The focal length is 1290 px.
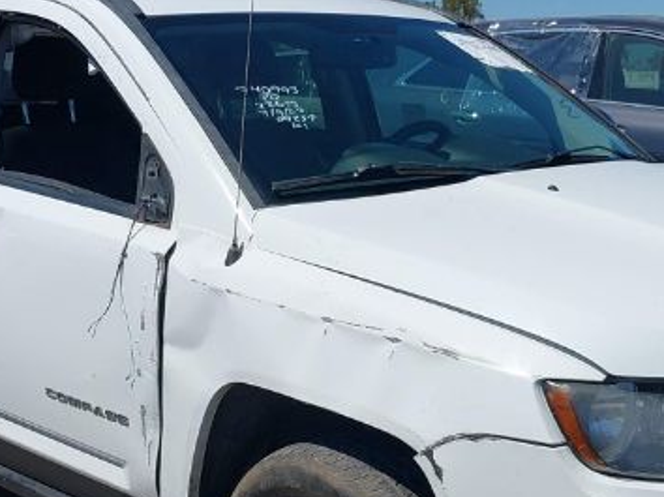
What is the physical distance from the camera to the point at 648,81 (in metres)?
8.04

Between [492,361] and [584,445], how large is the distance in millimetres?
233

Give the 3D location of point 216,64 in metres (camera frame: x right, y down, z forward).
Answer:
(-0.31, -0.49, 3.48)

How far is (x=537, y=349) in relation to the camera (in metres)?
2.41

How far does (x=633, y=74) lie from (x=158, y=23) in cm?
516

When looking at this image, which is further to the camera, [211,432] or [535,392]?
[211,432]

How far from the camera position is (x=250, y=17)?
3465 millimetres

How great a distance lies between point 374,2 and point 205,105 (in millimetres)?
1248

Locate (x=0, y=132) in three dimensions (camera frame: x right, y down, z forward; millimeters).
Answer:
(-993, -349, 3913)

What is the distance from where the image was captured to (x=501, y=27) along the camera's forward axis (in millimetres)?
8926

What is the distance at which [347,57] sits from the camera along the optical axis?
3.87 m

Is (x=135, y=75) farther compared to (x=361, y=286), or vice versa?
(x=135, y=75)

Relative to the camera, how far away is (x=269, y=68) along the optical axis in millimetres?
3562

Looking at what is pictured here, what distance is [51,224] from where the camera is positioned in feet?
11.5

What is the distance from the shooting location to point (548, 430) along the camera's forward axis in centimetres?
236

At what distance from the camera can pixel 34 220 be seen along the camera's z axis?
11.6 feet

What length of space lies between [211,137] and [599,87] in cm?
544

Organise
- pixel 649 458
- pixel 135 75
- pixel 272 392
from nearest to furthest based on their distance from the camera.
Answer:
pixel 649 458 → pixel 272 392 → pixel 135 75

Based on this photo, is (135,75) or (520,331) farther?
(135,75)

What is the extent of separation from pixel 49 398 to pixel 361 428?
1.10 m

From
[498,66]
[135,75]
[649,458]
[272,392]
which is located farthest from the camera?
[498,66]

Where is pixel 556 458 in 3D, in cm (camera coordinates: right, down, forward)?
(41, 39, 235)

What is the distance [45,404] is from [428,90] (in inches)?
57.9
